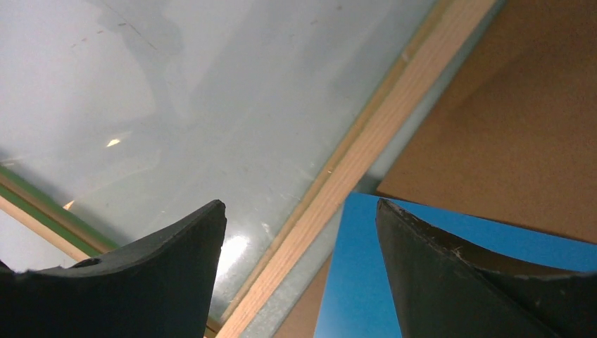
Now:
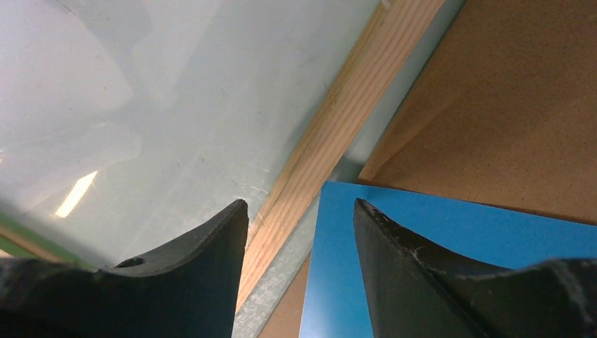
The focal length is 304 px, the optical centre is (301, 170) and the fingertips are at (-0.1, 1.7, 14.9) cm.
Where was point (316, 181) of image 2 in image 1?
[343, 191]
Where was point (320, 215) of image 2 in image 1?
[343, 221]
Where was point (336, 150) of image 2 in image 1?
[360, 167]
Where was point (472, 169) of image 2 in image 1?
[470, 187]
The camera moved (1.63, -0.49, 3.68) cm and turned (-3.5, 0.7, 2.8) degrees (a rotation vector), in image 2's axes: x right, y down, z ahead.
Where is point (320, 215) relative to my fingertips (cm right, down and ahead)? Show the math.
Same point in image 1: (343, 221)
Lens distortion: small
With the camera's turn undone = (343, 221) rotated by (3.5, -0.7, -2.8) degrees = (341, 200)
Parallax in x = 341 - 320 = 21 px
Pixels from centre = 341 - 301 = 40 px
Depth = (focal length · move right - pixels from centre · move ahead) / parallax = (304 · 1.63 - 40 · 3.68) / 21 = (495.52 - 147.2) / 21 = 348.32 / 21 = 16.6 cm
Right of the camera = (x - centre x) · depth / focal length = (320 - 301) · 16.6 / 304 = 1.0 cm
Down from the camera = (y - centre y) · depth / focal length = (215 - 170) · 16.6 / 304 = 2.5 cm
Offset = (right, down, depth) - fingertips = (1.0, 2.5, 16.6) - (-0.1, 1.7, 14.9) = (1.1, 0.8, 1.7) cm
Between the fingers? maybe
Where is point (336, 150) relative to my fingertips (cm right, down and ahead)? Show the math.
Same point in image 1: (360, 167)
Lens distortion: small
With the camera's turn undone = (360, 167) rotated by (3.5, -0.7, -2.8) degrees = (356, 146)
Parallax in x = 356 - 336 = 20 px
Pixels from centre = 356 - 301 = 55 px
Depth = (focal length · move right - pixels from centre · move ahead) / parallax = (304 · 1.63 - 55 · 3.68) / 20 = (495.52 - 202.4) / 20 = 293.12 / 20 = 14.7 cm
Right of the camera = (x - centre x) · depth / focal length = (336 - 301) · 14.7 / 304 = 1.7 cm
Down from the camera = (y - centre y) · depth / focal length = (150 - 170) · 14.7 / 304 = -1.0 cm
Offset = (right, down, depth) - fingertips = (1.7, -1.0, 14.7) - (-0.1, 1.7, 14.9) = (1.8, -2.7, -0.2) cm
Between the fingers? no
